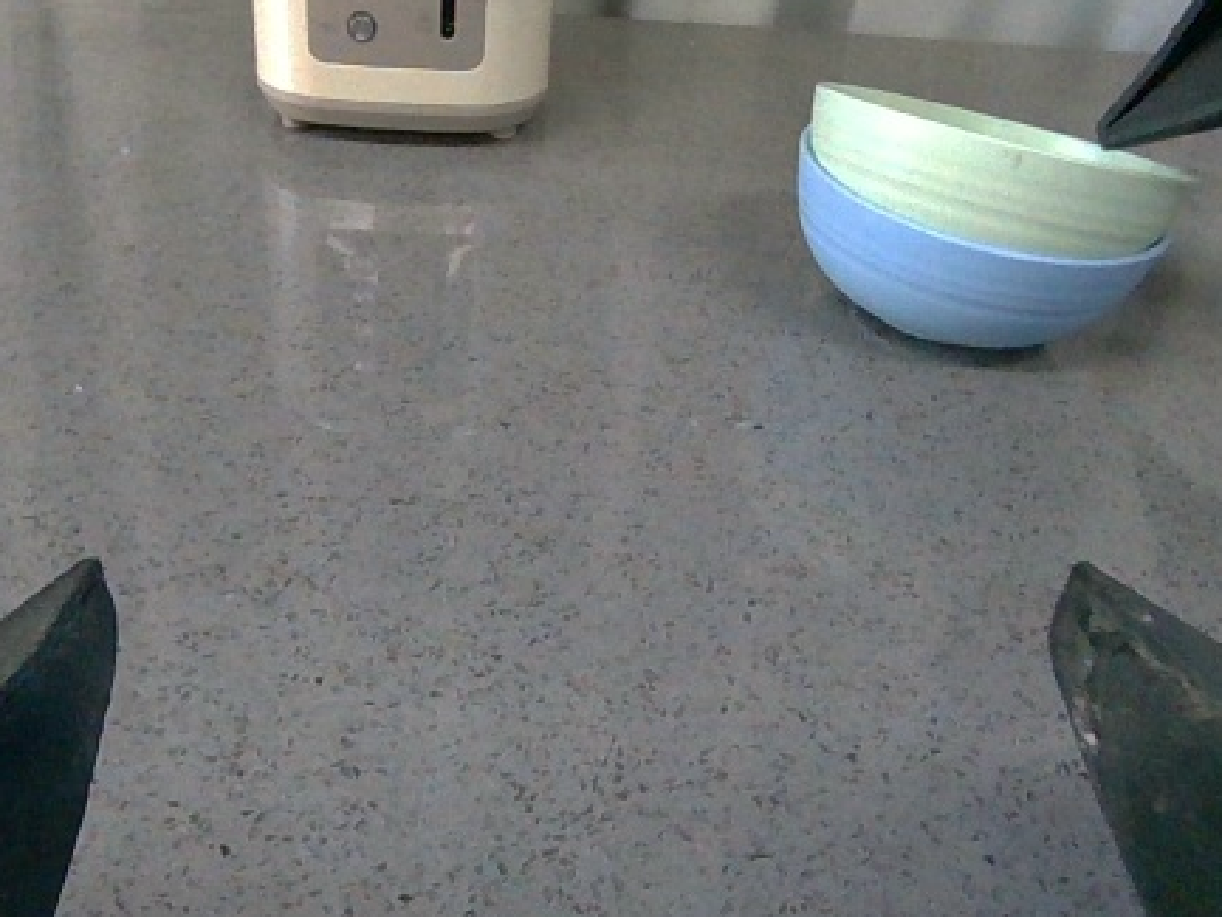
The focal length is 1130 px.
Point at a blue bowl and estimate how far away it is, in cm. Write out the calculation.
Position in the image: (949, 292)
Edge pixels: (799, 217), (1113, 310)
Apparent size = sqrt((1113 - 799)^2 + (310 - 217)^2) = 327 px
True size ≈ 10.9 cm
Depth = focal length * true size / apparent size = 1130 * 10.9 / 327 = 37.7 cm
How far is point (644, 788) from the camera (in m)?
0.253
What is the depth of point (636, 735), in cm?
26.5
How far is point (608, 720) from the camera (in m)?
0.269
